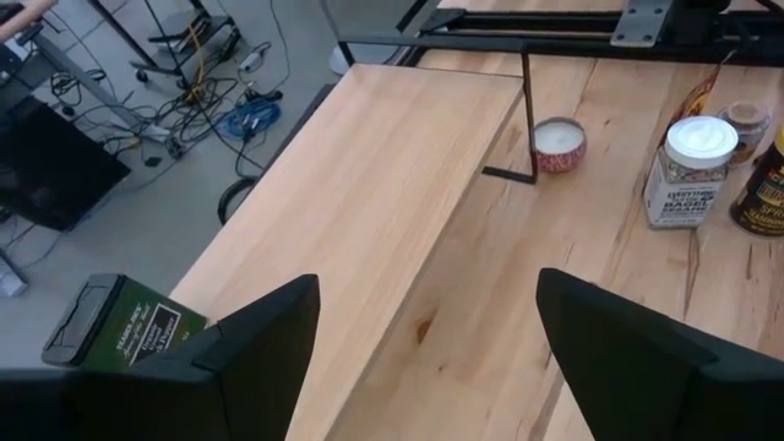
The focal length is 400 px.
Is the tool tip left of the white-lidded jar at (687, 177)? Yes
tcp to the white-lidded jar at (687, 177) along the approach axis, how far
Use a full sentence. Moving straight along its axis, the tool tip reaches the level of the white-lidded jar at (687, 177) after 21.3 cm.
